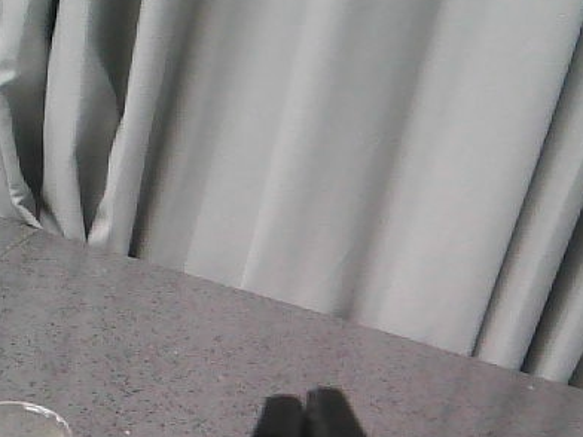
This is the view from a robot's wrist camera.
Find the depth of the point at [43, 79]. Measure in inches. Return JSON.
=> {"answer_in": 25.8}
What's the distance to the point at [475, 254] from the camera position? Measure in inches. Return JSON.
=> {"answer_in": 25.7}
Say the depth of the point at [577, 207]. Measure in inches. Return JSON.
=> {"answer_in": 25.2}
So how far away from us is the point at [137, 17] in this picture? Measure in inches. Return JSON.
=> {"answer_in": 25.5}
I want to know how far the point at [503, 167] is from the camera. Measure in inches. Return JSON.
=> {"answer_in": 24.6}
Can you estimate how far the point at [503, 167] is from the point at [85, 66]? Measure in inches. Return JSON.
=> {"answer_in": 14.4}
